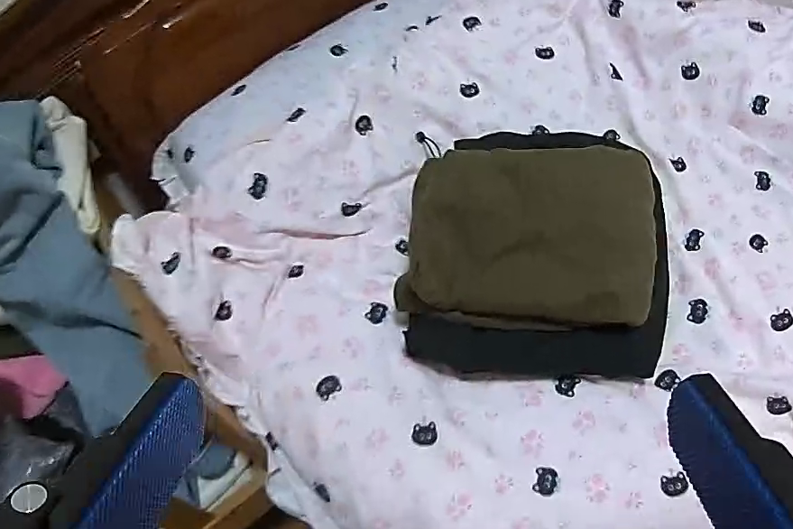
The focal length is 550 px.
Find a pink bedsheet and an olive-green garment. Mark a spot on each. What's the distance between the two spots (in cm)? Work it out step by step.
Pink bedsheet: at (575, 522), depth ≈ 47.9 cm
Olive-green garment: at (515, 233), depth ≈ 61.1 cm
Offset across the image ≈ 29.2 cm
Depth offset = 61.1 - 47.9 = 13.2 cm
Straight-line distance = √(offset across the image² + depth offset²) = √(29.2² + 13.2²) = 32.0 cm
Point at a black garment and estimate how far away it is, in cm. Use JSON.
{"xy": [615, 351], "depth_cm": 55.9}
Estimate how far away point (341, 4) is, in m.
1.02
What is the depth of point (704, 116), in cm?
77.0
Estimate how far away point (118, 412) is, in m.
0.60
